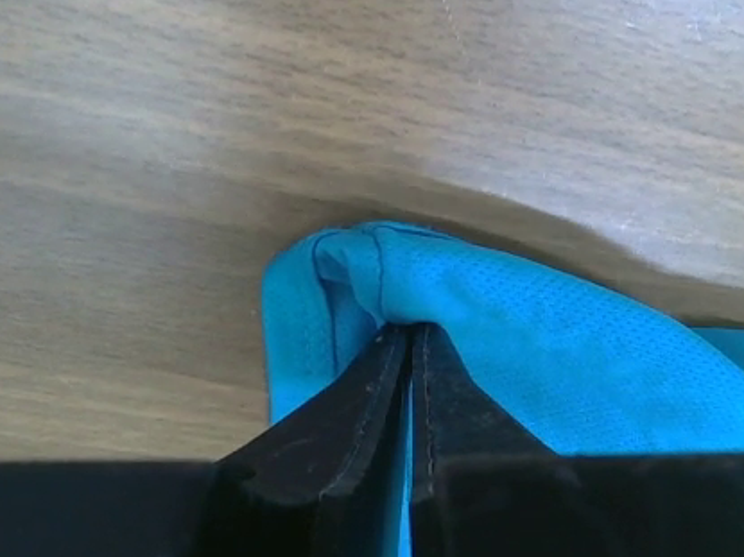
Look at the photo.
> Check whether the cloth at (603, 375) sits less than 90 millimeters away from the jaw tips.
Yep.
